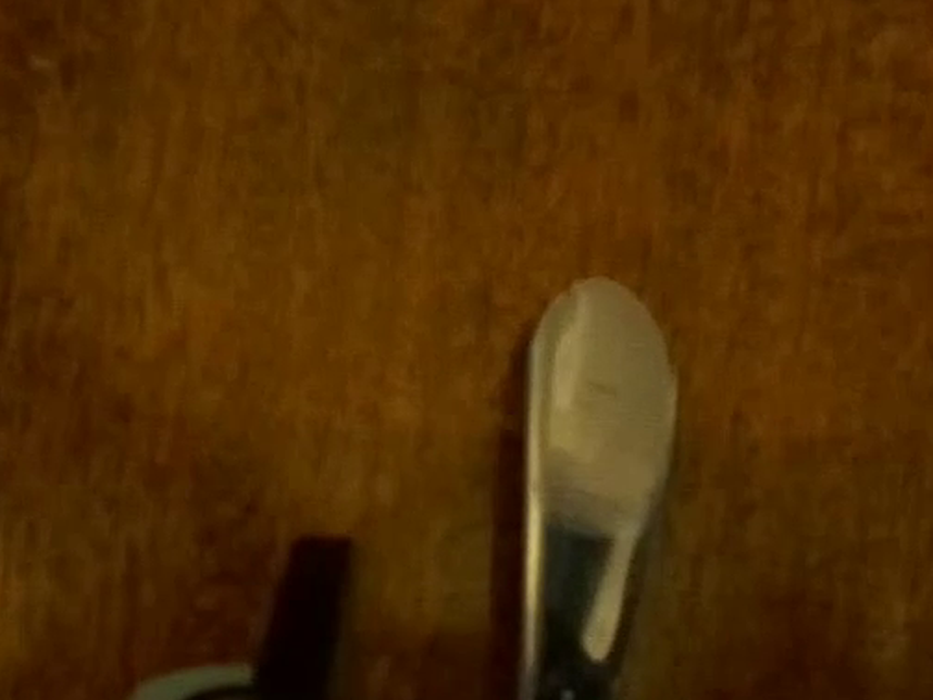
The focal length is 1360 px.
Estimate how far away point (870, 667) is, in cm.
18.9
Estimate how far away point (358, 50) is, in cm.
19.1
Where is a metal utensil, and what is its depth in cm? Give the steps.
Location: (597, 354)
Endpoints: (523, 558), (644, 564)
Size in the image = √((644 - 523)² + (564 - 558)²) = 121 px
Actual size ≈ 1.6 cm
Depth = focal length · actual size / size in the image = 1360 · 1.6 / 121 = 18.0 cm
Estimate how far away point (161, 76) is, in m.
0.184
